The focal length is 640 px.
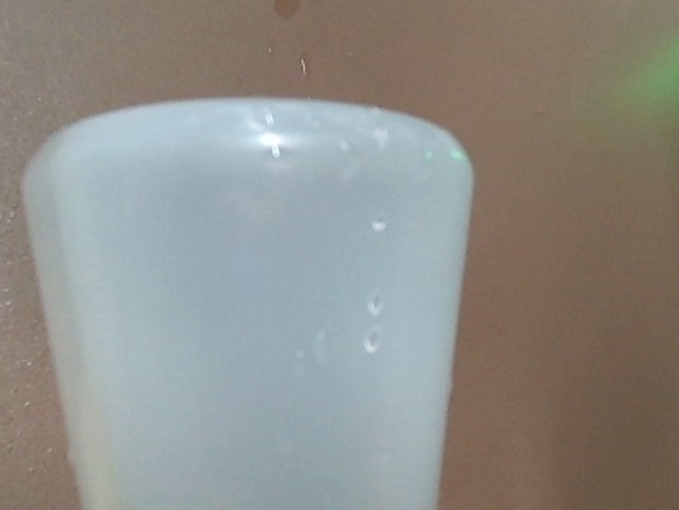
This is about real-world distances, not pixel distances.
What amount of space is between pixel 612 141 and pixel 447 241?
0.160 meters

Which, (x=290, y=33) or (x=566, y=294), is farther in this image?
(x=566, y=294)

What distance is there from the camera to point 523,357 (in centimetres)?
35.6

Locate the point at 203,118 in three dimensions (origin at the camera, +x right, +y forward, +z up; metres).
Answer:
(-0.034, 0.164, 0.034)

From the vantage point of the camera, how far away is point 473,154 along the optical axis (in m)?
0.369

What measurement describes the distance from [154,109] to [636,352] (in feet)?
1.040

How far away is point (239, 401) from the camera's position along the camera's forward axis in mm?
91

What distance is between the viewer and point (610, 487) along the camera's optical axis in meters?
0.364

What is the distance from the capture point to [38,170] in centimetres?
25.2

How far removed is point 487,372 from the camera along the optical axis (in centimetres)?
34.4

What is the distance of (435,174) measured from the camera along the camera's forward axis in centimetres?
35.4

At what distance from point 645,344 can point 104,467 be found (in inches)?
15.01

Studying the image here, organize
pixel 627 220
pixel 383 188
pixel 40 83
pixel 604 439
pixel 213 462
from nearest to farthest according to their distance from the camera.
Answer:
pixel 213 462 < pixel 40 83 < pixel 383 188 < pixel 604 439 < pixel 627 220

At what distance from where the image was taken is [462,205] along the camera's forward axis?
0.345 metres

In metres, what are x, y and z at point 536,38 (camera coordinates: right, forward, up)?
(0.123, 0.411, 0.134)

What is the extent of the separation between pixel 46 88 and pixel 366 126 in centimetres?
16.2

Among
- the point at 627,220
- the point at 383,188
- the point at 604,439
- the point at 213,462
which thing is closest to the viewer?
the point at 213,462

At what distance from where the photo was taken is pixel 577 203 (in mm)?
398

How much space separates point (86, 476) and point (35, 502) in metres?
0.171

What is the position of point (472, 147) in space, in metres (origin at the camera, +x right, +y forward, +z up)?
(0.075, 0.370, 0.060)

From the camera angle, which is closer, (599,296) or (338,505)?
(338,505)

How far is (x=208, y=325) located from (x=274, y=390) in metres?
0.014

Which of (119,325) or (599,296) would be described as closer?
(119,325)
